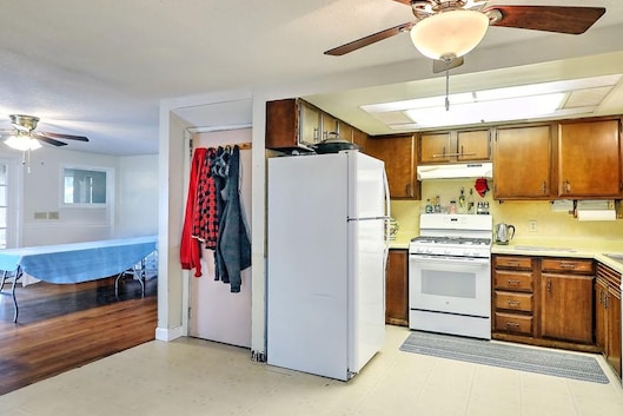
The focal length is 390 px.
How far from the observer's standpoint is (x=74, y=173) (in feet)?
23.2

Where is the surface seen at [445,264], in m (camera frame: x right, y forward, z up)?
(1.31, 3.88, -0.55)

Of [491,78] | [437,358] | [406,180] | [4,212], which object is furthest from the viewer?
[4,212]

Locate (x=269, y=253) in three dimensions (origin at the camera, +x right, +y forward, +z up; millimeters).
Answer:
(-345, 3180, -372)

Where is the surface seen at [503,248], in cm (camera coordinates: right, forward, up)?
(188, 390, -39)

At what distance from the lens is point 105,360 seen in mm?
3251

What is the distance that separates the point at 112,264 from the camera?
5.22 meters

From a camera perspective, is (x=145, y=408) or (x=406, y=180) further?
(x=406, y=180)

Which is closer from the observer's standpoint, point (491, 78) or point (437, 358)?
point (491, 78)

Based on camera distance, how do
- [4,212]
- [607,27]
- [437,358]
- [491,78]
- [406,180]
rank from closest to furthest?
[607,27]
[491,78]
[437,358]
[406,180]
[4,212]

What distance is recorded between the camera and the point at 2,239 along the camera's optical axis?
6.07 metres

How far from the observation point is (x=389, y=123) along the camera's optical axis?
3.95m

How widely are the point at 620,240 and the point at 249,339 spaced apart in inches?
144

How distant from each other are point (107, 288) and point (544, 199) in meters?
6.03

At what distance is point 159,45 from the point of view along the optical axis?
2.46 m

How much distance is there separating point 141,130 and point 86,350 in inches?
116

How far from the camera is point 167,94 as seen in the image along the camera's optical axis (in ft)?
11.8

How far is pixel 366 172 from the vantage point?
3.05m

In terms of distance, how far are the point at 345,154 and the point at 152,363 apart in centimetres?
230

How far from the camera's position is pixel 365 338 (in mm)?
3036

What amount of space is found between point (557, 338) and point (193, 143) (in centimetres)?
387

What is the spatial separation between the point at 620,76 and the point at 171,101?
3586mm

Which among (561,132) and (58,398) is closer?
(58,398)
